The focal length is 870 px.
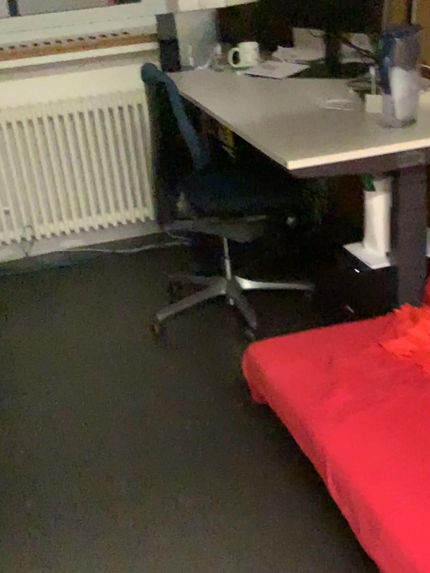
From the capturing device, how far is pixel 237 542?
2.20 m

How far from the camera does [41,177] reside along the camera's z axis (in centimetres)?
411

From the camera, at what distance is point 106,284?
155 inches

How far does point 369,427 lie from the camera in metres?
1.91

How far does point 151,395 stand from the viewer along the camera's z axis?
2950mm

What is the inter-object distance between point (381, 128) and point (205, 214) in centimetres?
94

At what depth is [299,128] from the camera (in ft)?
8.58

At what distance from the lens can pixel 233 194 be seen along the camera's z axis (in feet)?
11.0

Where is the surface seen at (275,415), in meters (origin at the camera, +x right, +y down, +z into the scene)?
(0.15, 0.32, 2.16)

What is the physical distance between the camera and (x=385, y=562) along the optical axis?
5.32ft

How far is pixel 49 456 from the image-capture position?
2.66 m

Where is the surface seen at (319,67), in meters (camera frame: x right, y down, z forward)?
(0.41, -0.84, 3.43)

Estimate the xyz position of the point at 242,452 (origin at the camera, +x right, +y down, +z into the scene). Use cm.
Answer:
(8, 50, 258)

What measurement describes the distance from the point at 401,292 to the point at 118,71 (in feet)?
7.00
